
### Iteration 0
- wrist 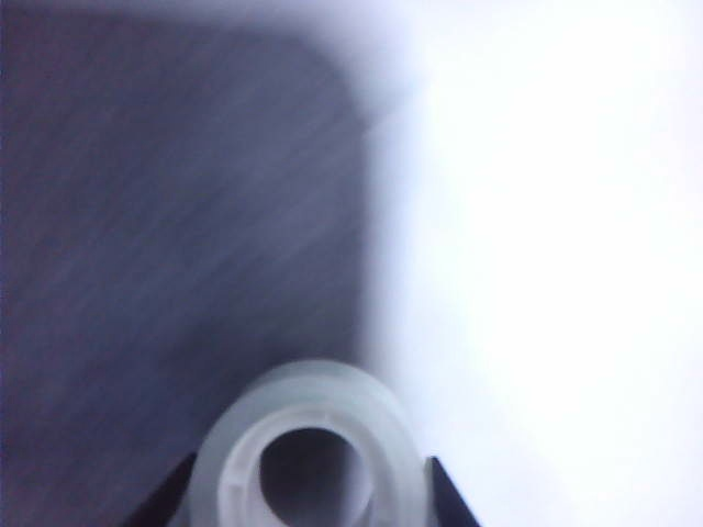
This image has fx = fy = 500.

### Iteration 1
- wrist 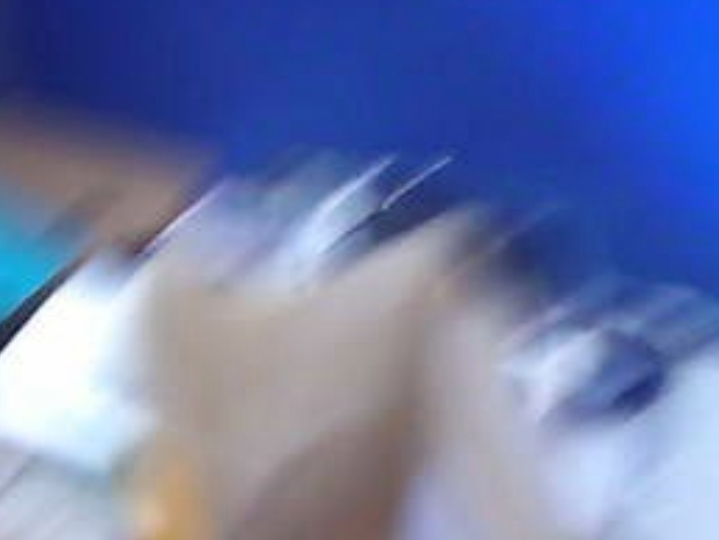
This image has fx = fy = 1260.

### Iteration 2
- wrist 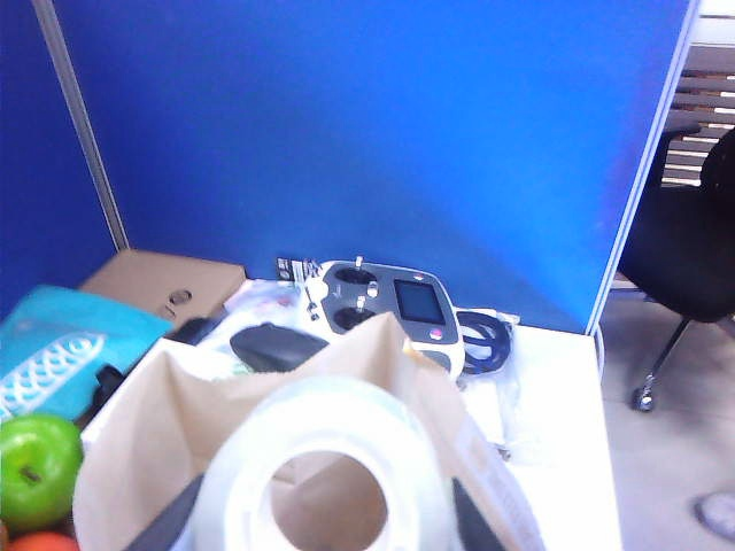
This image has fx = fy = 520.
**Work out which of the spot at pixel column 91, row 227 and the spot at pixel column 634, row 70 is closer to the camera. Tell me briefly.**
The spot at pixel column 634, row 70.

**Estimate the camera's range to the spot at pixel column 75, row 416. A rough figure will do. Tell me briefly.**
Roughly 0.44 m from the viewpoint.

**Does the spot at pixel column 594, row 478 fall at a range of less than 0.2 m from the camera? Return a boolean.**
false

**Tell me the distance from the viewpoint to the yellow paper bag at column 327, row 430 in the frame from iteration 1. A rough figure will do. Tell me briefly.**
Roughly 0.40 m.

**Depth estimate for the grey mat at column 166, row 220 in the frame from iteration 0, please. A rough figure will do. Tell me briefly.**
Looks like 0.12 m.

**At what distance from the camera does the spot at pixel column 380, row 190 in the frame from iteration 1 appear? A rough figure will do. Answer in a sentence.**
I'd estimate 0.81 m.

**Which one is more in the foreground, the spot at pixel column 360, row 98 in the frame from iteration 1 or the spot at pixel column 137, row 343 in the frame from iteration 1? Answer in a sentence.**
The spot at pixel column 137, row 343 in the frame from iteration 1 is in front.

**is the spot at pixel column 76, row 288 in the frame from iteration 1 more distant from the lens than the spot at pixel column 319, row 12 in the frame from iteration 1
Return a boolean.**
false

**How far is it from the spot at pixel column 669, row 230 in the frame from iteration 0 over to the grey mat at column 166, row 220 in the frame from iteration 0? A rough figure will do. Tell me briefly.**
Best guess: 0.15 m.

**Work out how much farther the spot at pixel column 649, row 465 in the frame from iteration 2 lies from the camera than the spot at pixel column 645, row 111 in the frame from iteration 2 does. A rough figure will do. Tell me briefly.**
Looks like 0.73 m.

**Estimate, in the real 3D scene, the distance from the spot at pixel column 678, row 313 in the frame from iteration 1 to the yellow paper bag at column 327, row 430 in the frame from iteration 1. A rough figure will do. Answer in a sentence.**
My estimate is 0.41 m.

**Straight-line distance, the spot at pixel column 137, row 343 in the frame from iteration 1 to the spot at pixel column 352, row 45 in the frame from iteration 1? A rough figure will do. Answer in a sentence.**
I get 0.43 m.

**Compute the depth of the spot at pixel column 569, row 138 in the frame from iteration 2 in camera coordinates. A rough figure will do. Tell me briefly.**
Estimated at 0.46 m.

